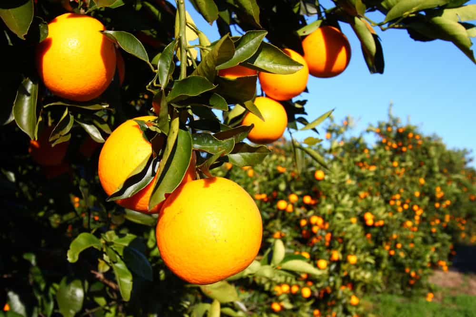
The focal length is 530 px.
Point column 167, row 227 sits forty centimetres from the camera.
Comparing point column 50, row 71 with the green leaf at column 173, row 168, the nearer to the camera is the green leaf at column 173, row 168.
The orange at column 209, row 230 lies at roughly thirty-nine centimetres from the camera.
The camera sees point column 405, row 1 at a depth of fifty-six centimetres.
Point column 411, row 0 is at a depth of fifty-five centimetres.
